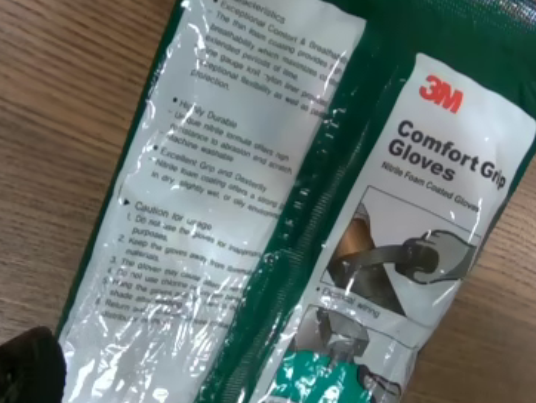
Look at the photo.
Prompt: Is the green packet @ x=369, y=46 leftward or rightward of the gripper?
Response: right

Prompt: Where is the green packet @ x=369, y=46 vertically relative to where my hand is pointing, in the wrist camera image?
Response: up by 4.4 cm

